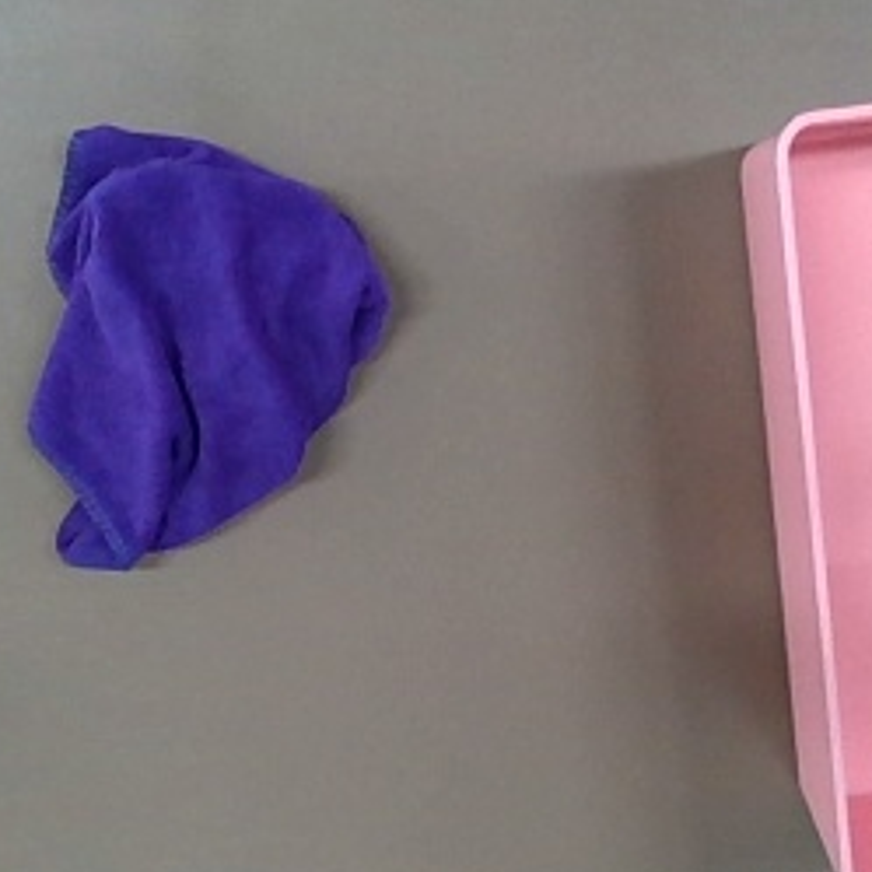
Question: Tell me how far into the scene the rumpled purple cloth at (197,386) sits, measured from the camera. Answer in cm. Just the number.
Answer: 56.1

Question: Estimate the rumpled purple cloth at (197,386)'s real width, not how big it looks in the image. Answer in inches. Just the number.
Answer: 4.9

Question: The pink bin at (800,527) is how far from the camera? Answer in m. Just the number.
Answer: 0.545

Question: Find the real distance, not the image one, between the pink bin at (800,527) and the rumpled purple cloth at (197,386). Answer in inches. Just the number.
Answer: 9.9

